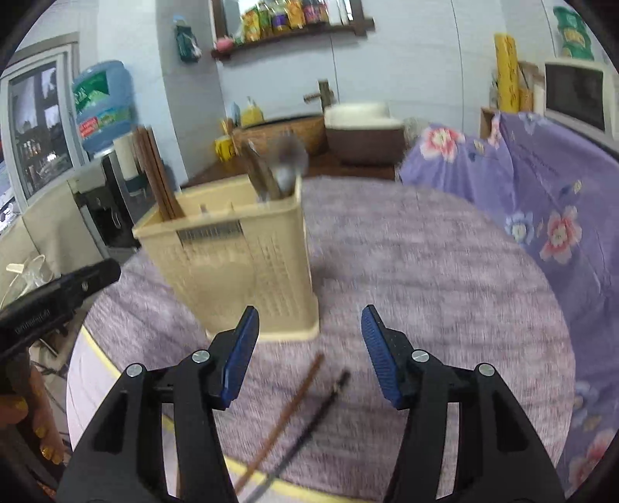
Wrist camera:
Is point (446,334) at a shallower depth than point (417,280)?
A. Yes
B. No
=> A.
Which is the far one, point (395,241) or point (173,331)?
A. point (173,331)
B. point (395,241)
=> B.
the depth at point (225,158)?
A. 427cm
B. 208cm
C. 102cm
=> C.
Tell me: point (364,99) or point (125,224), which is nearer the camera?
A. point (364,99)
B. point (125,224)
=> B.
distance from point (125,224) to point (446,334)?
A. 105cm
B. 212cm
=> A.
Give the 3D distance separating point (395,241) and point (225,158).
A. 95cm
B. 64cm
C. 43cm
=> A.
